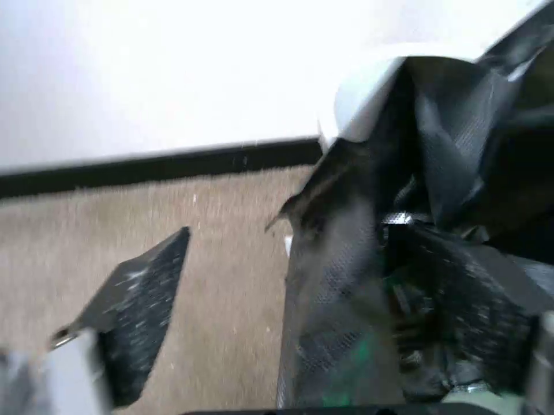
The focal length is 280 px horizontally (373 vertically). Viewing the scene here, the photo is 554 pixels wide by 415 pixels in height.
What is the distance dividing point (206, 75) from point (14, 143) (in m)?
0.364

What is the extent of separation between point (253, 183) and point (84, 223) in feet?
1.068

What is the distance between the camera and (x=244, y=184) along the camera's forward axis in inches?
23.38

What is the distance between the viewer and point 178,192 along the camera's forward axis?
57.4cm

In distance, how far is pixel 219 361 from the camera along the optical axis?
378 millimetres

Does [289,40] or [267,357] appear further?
[289,40]

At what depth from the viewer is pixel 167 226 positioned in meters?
0.521

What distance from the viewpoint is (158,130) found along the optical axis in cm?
54.4

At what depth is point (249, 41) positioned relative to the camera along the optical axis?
0.491 metres

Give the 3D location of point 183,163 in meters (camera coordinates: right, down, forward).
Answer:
(-0.194, -0.076, 0.584)

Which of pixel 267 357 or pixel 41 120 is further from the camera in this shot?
pixel 41 120

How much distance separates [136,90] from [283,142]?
0.950 ft

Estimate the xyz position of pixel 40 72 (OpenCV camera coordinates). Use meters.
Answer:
(-0.390, -0.173, 0.457)

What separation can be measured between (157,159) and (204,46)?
0.652ft

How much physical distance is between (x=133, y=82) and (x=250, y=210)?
0.271 meters

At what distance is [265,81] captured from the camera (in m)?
0.532

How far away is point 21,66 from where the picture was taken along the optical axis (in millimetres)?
449

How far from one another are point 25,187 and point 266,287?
0.509 meters

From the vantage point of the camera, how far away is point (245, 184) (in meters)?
0.594

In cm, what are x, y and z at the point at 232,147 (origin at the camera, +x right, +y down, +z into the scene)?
(-9.2, -10.2, 58.7)
